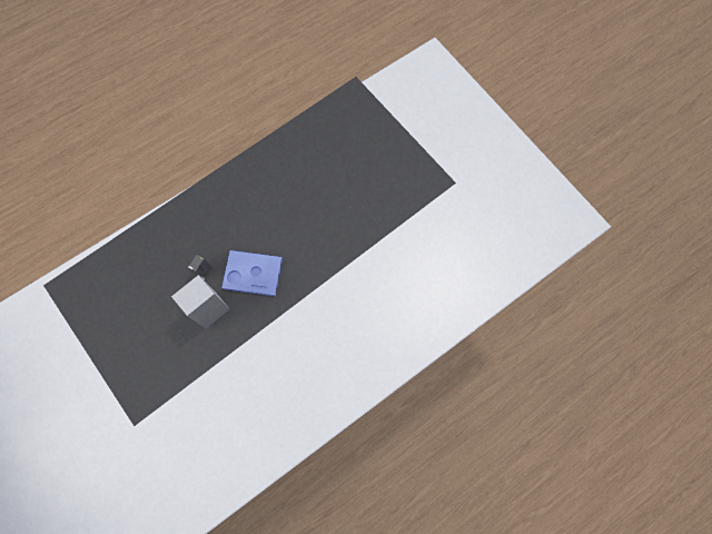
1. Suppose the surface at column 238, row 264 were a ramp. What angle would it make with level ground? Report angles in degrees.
1 deg
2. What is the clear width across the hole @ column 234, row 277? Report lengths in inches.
1 in
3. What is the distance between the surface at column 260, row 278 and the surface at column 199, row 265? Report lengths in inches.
4 in
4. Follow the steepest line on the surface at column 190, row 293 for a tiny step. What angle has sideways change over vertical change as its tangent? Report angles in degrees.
90 deg
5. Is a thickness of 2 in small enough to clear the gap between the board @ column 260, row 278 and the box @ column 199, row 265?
no
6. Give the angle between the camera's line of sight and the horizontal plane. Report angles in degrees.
73 deg
